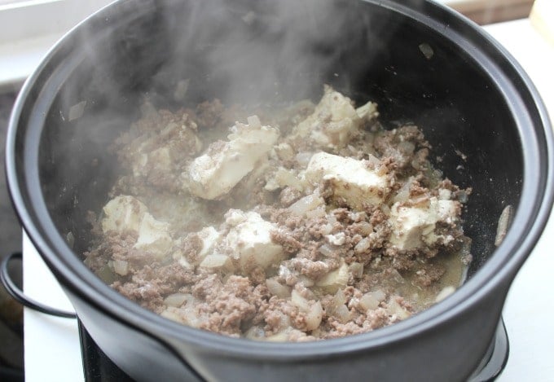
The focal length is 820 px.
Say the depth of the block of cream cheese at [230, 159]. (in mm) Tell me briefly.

The depth is 399 millimeters.

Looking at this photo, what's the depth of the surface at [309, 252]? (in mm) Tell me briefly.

371 millimeters, roughly.

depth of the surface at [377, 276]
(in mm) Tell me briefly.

I'd say 379 millimeters.

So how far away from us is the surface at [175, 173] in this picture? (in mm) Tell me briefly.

Around 416 millimeters.

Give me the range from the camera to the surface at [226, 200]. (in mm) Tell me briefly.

Somewhere near 407 millimeters.

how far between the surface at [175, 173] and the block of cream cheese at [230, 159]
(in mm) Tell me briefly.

~35 millimeters

